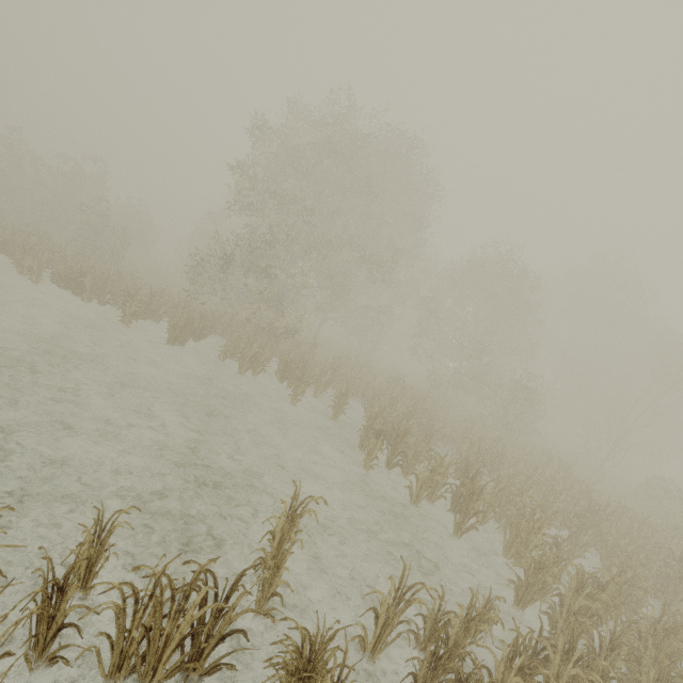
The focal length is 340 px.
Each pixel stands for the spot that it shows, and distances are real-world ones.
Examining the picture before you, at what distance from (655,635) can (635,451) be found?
32238mm

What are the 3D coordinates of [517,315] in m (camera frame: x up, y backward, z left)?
(1.83, -23.95, -12.31)

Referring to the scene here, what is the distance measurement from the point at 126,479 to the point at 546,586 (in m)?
10.0

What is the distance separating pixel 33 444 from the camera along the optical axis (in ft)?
23.6

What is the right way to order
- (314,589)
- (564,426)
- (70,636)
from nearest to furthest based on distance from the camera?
(70,636) → (314,589) → (564,426)

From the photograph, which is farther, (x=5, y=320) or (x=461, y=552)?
(x=5, y=320)

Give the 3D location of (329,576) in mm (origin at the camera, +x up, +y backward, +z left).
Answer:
(-4694, -6812, 245)

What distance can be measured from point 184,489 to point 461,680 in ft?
19.9

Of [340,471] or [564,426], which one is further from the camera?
[564,426]

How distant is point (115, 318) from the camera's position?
1656 centimetres

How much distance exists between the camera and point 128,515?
6414mm

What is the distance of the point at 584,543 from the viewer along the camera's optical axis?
10.4 metres

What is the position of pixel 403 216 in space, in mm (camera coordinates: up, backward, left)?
(8417, -22922, -4190)

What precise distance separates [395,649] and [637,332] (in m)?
33.3

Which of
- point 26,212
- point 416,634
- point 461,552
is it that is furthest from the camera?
point 26,212

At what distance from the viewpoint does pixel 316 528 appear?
799 centimetres

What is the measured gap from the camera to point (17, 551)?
5.12m

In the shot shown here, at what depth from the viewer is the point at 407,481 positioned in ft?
38.8

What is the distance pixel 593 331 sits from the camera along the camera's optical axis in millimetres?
31172

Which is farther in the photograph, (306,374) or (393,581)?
(306,374)

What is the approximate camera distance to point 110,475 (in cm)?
718

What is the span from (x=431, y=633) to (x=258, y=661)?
2.81 meters
